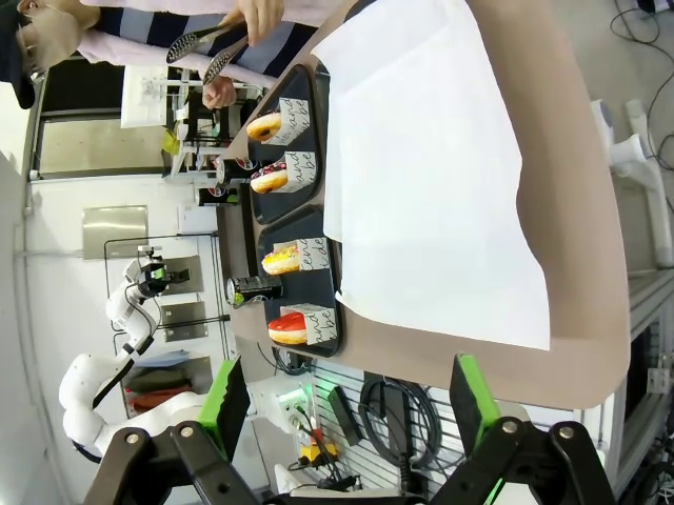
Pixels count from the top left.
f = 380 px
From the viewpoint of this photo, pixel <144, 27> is 25.4 in away.
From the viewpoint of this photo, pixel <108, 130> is 138.1 in away.
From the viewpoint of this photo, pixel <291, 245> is 25.2 in away.
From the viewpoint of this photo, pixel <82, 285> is 128.3 in away.
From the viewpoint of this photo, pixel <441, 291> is 15.4 in away.
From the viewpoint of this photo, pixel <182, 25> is 26.2 in away.
